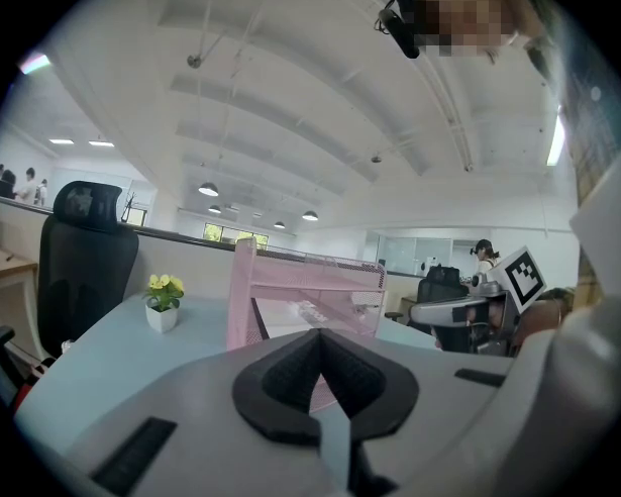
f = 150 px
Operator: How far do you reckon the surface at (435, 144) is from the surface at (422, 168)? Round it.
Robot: 0.8 metres
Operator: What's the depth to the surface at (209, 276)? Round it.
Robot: 0.6 metres
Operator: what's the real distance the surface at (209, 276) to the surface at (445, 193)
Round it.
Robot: 4.3 metres
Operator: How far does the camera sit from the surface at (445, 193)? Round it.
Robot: 2.6 metres
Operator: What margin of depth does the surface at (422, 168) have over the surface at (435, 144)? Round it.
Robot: 0.8 metres
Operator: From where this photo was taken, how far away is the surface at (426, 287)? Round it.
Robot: 1.3 metres
